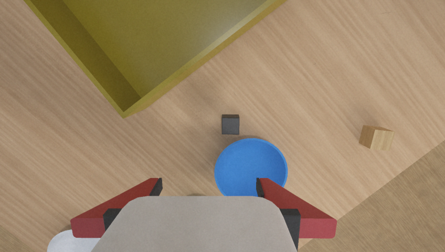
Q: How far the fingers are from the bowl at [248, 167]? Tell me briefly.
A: My estimate: 211 mm.
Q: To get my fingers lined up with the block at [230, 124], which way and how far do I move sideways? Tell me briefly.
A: Around 19 mm to the right.
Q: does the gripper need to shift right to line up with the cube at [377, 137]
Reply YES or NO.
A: YES
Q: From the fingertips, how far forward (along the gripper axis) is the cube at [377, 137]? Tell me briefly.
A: The cube at [377, 137] is 166 mm ahead.
